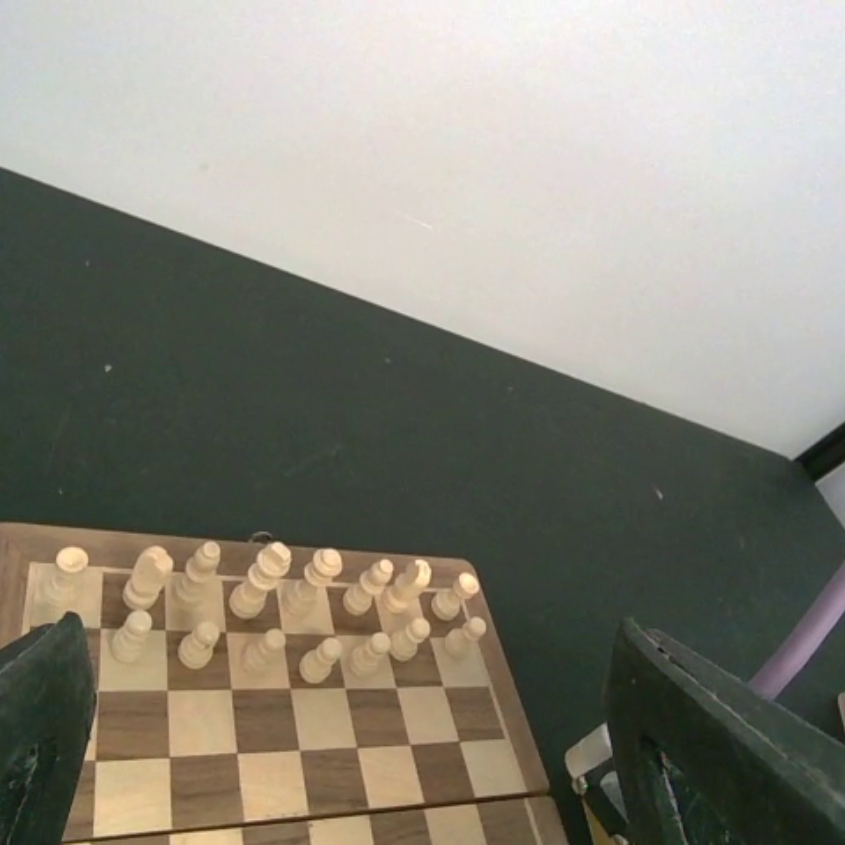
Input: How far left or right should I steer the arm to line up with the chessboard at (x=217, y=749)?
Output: Just about 6.1 centimetres to the left.
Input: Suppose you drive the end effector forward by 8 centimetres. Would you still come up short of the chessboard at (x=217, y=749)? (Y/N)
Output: Y
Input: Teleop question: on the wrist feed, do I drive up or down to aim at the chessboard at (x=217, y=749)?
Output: In the picture, down.
